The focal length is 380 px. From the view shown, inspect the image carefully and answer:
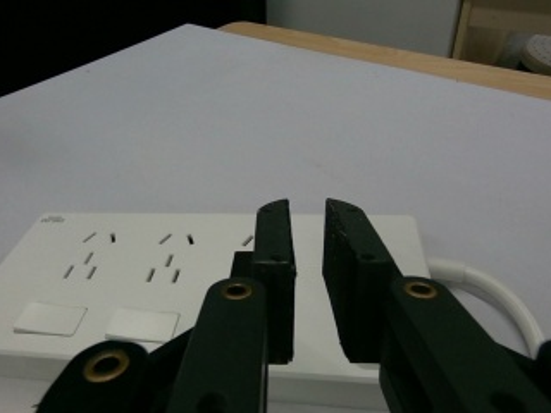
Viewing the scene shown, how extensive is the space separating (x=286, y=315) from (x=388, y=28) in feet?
4.722

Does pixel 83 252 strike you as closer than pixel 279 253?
No

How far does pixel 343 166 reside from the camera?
26.1 cm

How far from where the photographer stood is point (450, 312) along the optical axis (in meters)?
0.064

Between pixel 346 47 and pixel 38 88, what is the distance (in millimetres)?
369

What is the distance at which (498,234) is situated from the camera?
20.2 cm

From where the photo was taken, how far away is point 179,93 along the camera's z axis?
375 mm

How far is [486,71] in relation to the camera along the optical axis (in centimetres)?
38.4

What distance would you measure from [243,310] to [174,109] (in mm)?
320

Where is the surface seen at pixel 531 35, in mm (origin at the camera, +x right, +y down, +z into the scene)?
(1085, -727, 1576)

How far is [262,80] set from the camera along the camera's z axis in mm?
380

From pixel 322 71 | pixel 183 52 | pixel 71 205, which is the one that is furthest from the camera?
pixel 183 52

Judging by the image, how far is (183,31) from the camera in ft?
1.749

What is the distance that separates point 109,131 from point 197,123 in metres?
0.080

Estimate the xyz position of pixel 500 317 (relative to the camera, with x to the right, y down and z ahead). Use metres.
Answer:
(0.101, 0.050, 0.168)

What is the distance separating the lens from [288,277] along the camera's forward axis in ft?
0.252

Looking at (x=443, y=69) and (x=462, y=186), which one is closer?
(x=462, y=186)
